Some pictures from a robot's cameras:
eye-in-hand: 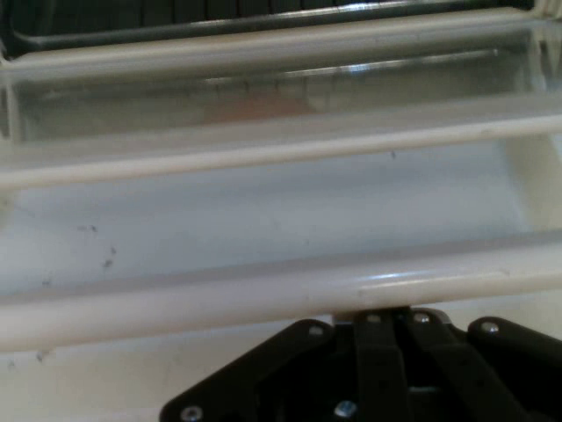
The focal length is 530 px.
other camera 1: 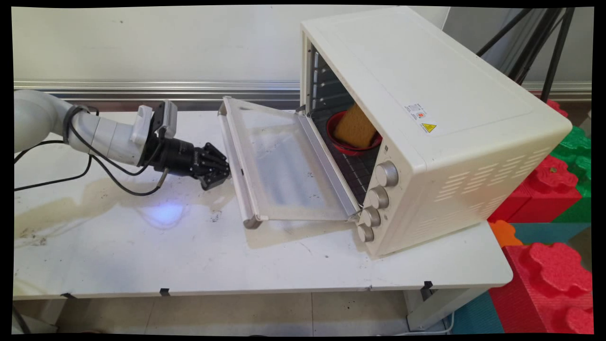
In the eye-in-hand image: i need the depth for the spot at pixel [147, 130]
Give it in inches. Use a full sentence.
The spot at pixel [147, 130] appears at a camera distance of 15.3 inches.
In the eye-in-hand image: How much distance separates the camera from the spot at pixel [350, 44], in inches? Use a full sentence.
Measured from the camera, the spot at pixel [350, 44] is 14.9 inches away.
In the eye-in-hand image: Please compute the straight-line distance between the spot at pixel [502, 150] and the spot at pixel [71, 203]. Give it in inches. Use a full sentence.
The Euclidean distance from the spot at pixel [502, 150] to the spot at pixel [71, 203] measures 11.6 inches.
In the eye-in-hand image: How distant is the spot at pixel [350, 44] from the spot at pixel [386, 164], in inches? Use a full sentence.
The segment joining the spot at pixel [386, 164] and the spot at pixel [350, 44] has a length of 3.6 inches.
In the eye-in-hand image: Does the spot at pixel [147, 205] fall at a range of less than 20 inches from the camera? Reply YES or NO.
YES
